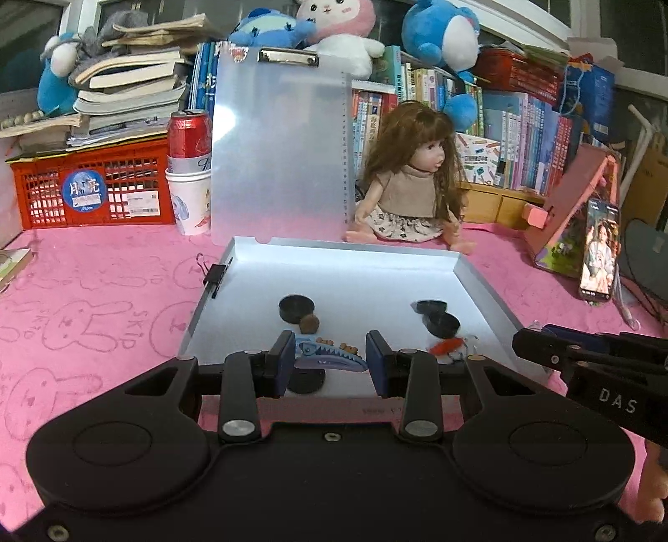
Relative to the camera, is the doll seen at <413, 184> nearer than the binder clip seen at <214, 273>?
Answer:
No
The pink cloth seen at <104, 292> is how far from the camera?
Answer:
286 mm
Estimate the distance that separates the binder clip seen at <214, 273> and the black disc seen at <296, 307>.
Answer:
87 mm
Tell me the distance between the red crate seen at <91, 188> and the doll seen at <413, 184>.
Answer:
555 mm
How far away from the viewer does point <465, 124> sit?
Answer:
521 mm
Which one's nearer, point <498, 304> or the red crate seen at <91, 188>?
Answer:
Point <498, 304>
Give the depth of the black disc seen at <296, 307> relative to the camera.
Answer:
293 mm
